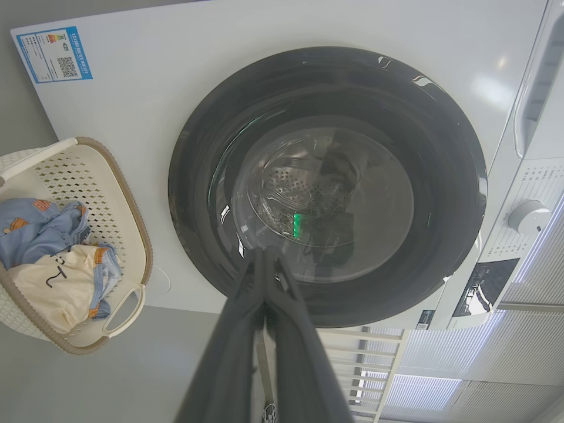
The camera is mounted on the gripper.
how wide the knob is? 2.0 inches.
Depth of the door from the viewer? 15.3 inches.
